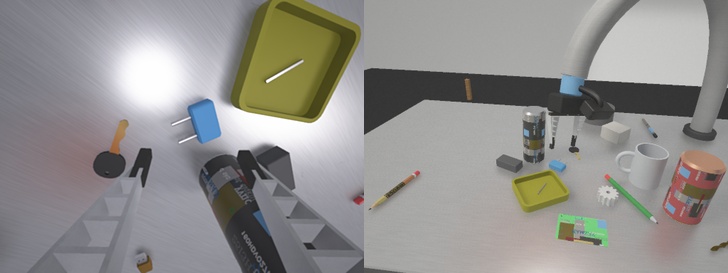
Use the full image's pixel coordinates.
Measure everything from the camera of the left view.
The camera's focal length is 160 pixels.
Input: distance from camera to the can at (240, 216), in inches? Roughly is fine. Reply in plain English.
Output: That's 4 inches.
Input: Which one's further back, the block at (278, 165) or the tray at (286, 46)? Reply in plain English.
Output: The block.
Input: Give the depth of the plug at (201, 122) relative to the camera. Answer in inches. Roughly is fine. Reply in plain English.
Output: 6 inches from the camera.
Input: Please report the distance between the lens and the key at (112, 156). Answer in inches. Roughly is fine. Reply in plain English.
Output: Close to 6 inches.
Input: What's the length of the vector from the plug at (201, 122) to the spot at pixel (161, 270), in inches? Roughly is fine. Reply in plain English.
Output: Best guess: 9 inches.
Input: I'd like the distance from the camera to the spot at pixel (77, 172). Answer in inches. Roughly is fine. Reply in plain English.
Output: 6 inches.
